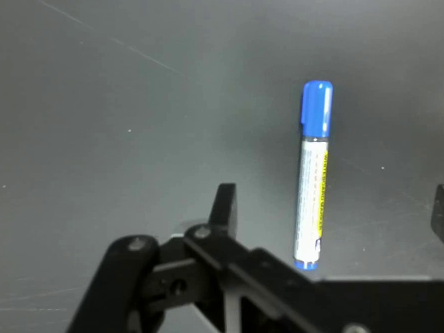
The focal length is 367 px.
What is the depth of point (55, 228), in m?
0.286
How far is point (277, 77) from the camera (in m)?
0.253
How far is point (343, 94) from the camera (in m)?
0.250
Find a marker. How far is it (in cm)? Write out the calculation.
Location: (314, 183)
Edges: (299, 174), (326, 176)
Size in the image = sqrt((326 - 299)^2 + (176 - 174)^2) = 27 px
Actual size ≈ 1.8 cm
Distance = focal length * actual size / size in the image = 367 * 1.8 / 27 = 24.5 cm
